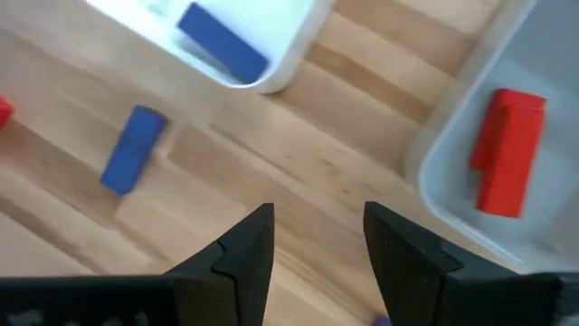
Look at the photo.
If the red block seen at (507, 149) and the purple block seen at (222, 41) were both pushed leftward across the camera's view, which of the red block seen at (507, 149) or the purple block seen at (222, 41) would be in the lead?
The purple block.
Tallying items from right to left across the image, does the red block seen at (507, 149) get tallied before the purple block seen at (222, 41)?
Yes.
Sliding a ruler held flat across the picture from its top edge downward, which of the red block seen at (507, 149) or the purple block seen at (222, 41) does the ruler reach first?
The purple block.
